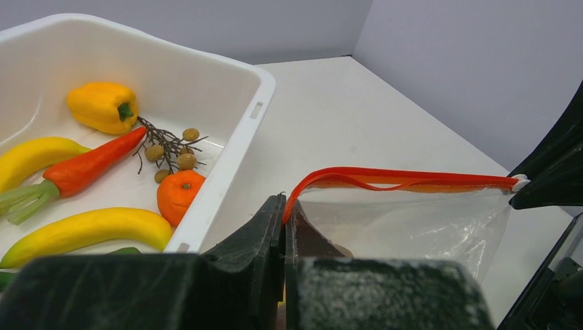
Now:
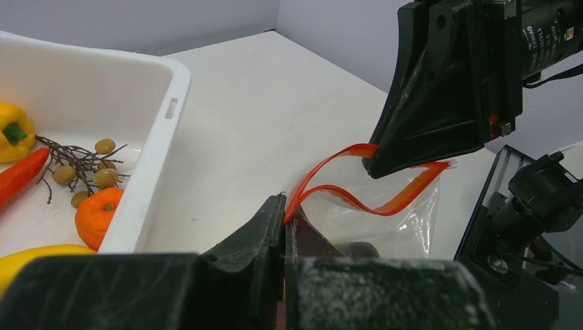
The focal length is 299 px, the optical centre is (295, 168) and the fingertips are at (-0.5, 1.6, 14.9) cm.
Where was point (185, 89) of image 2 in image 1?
[270, 95]
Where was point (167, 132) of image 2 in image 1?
[250, 130]
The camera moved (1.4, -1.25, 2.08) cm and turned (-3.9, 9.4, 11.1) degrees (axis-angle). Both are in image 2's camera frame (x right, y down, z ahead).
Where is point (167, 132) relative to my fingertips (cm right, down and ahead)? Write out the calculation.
In image 1: (250, 130)
Lens distortion: small
Without the rotation = (250, 130) rotated by (3.9, -9.4, -11.1) degrees = (189, 122)
Disparity in x = 189 - 167 = 22 px
Pixels from centre = 189 - 295 = -106 px
Depth = (focal length × move right - pixels from centre × move ahead) / disparity = (299 × 1.4 - (-106) × 2.08) / 22 = (418.6 - (-220.48)) / 22 = 639.08 / 22 = 29.0 cm
Right of the camera = (x - centre x) × depth / focal length = (167 - 295) × 29.0 / 299 = -12.4 cm
Down from the camera = (y - centre y) × depth / focal length = (132 - 168) × 29.0 / 299 = -3.5 cm
From the fingertips = (right, down, depth) - fingertips = (-12.4, -3.5, 29.0) - (-0.5, 1.6, 14.9) = (-11.9, -5.1, 14.1) cm
Between the fingers? no
